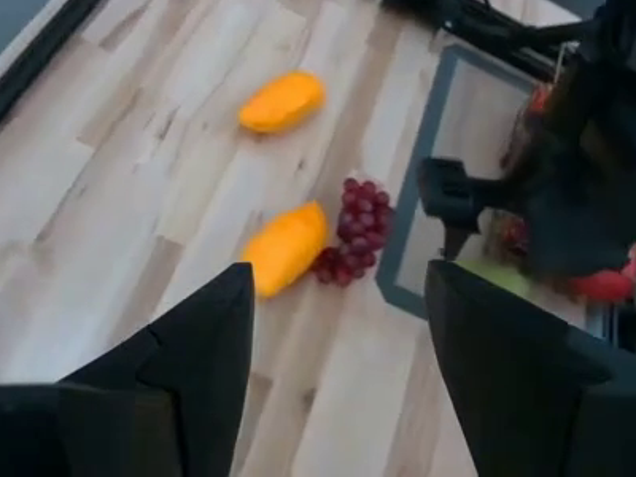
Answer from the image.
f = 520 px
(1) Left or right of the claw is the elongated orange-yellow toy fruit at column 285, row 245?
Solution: left
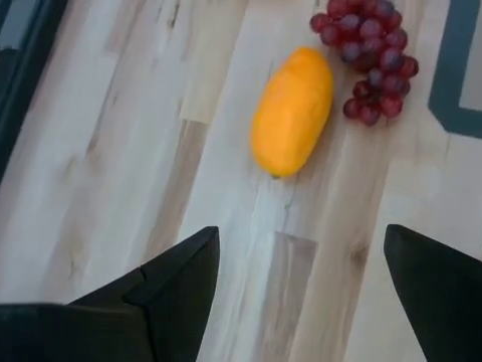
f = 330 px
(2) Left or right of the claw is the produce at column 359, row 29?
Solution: right
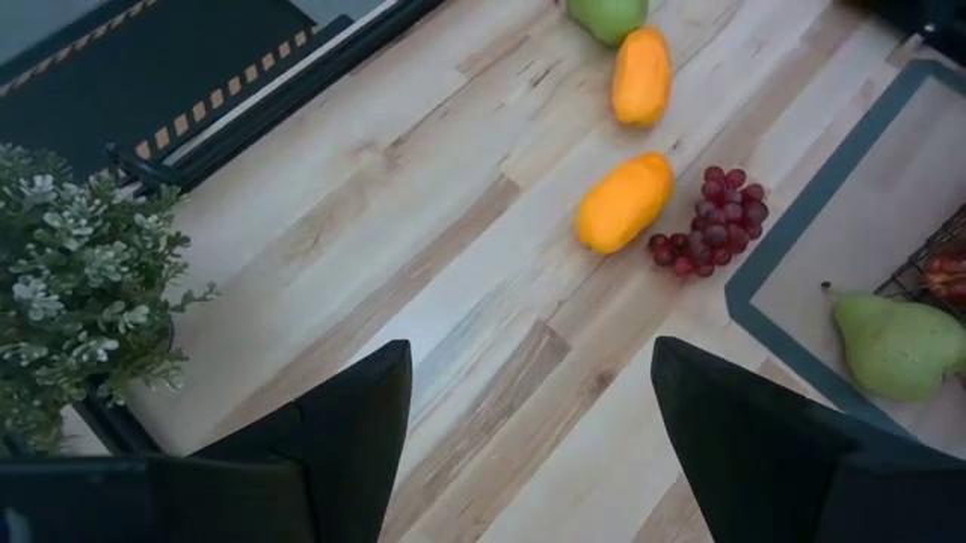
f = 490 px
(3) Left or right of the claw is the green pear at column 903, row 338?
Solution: right
